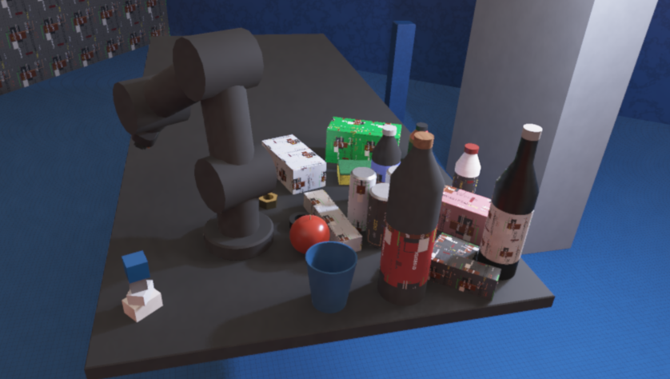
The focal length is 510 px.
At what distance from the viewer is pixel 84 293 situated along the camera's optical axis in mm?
2005

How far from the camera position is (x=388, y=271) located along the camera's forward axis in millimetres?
889

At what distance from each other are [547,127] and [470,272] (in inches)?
54.23

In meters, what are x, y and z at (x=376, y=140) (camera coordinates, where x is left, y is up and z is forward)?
(-0.105, 0.125, 1.307)

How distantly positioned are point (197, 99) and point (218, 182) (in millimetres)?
148

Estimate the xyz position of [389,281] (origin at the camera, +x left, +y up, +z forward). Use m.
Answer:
(-0.095, -0.160, 0.896)

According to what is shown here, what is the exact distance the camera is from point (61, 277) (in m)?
2.08

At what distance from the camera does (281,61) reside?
2.10 meters

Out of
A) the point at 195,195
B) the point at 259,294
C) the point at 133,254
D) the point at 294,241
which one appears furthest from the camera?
the point at 195,195

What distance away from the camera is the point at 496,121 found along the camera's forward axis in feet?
8.04

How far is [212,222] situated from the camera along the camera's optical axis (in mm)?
1042

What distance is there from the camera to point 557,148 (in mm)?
2081

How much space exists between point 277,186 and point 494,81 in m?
1.57

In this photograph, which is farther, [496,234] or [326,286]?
[496,234]

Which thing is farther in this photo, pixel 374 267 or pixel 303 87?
pixel 303 87

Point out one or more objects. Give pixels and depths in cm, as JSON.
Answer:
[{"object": "nut", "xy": [268, 201], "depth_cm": 114.6}, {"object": "bottle", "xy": [512, 208], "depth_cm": 90.3}, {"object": "box", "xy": [296, 164], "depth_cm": 120.9}]

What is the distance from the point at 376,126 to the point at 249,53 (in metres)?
0.54

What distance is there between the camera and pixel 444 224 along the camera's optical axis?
1.10 metres
